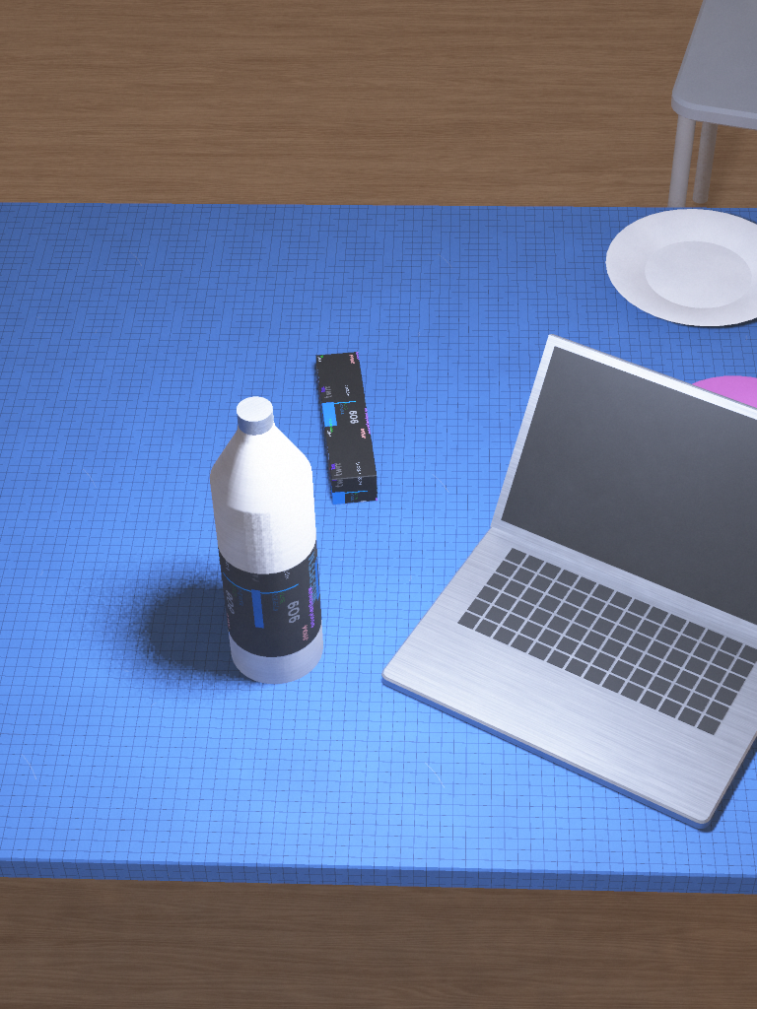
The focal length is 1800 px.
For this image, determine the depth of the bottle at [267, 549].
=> In this image, the depth of the bottle at [267, 549] is roughly 155 cm.
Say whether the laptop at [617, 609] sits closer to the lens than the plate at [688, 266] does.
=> yes
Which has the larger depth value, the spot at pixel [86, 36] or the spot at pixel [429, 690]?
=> Seen from the camera, of the spot at pixel [86, 36] and the spot at pixel [429, 690] the further one is the spot at pixel [86, 36].
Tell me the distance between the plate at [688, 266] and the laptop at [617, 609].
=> The vector from the plate at [688, 266] to the laptop at [617, 609] has a length of 54 cm.
